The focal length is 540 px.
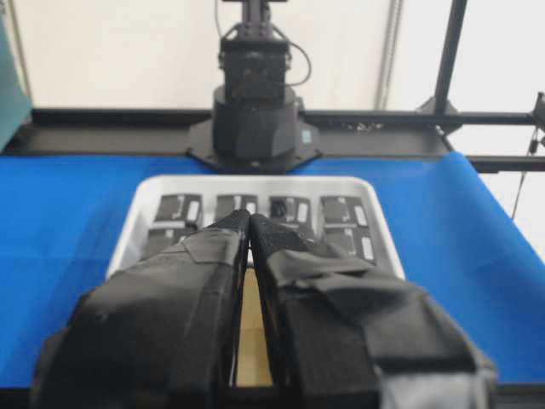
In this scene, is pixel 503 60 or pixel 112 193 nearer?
pixel 112 193

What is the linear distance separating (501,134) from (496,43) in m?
0.362

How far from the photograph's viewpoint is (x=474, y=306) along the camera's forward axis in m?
0.533

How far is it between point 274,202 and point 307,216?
3.9 cm

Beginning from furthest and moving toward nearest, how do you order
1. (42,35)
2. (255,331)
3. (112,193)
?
(42,35)
(112,193)
(255,331)

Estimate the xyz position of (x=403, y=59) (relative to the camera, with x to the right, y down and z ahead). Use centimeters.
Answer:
(30.7, -31.0, 118.1)

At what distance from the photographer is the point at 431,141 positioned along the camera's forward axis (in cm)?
78.6

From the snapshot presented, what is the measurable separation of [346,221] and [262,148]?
0.192 meters

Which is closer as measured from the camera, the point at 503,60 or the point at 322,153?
the point at 322,153

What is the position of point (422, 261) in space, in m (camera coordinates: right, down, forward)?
(0.173, 0.065, 0.584)

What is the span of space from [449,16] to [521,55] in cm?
53.0

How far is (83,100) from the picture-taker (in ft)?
4.117

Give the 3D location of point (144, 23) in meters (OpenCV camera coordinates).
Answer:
(-0.256, -0.384, 1.169)

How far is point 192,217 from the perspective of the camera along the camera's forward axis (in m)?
0.548

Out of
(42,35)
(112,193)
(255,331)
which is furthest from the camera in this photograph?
(42,35)

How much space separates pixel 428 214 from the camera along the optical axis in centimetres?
64.5

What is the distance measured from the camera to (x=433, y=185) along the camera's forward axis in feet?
2.256

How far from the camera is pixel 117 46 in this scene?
1.192 m

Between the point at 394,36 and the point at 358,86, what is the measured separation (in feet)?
0.427

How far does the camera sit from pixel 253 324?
503 mm

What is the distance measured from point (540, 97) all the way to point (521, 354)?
50.5 cm

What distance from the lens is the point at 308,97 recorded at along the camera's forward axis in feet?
4.015

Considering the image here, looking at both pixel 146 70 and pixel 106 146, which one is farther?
pixel 146 70
